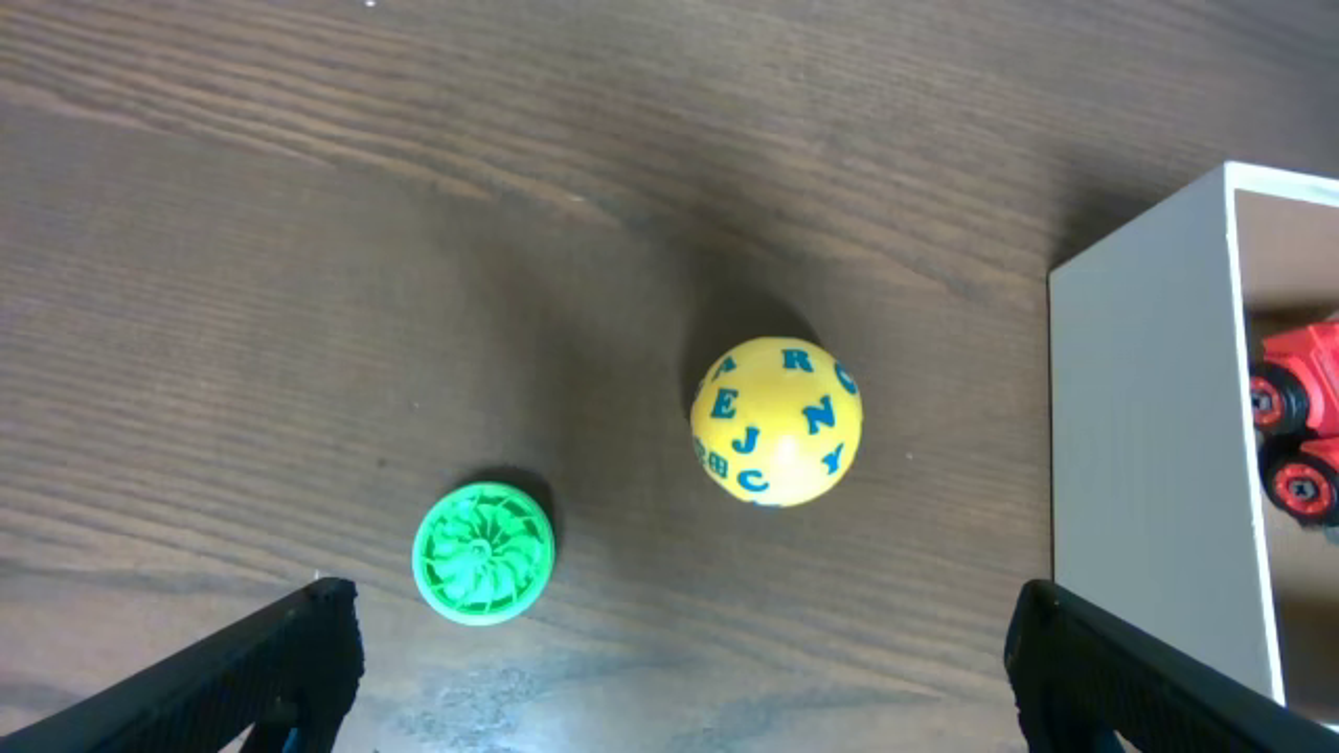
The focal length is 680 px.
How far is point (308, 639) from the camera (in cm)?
8.4
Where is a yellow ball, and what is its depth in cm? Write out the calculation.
Position in the image: (779, 415)
Edges: (691, 421), (860, 421)
Span in the image = 860 - 691 = 169 px
Actual span ≈ 6.2 cm
Depth = focal length × actual span / span in the image = 680 × 6.2 / 169 = 24.9 cm
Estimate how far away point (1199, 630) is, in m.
0.214
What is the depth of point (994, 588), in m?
0.294
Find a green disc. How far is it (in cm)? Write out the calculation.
Position in the image: (486, 553)
Edges: (413, 554), (555, 554)
Span in the image = 555 - 413 = 142 px
Actual span ≈ 5.2 cm
Depth = focal length × actual span / span in the image = 680 × 5.2 / 142 = 24.9 cm
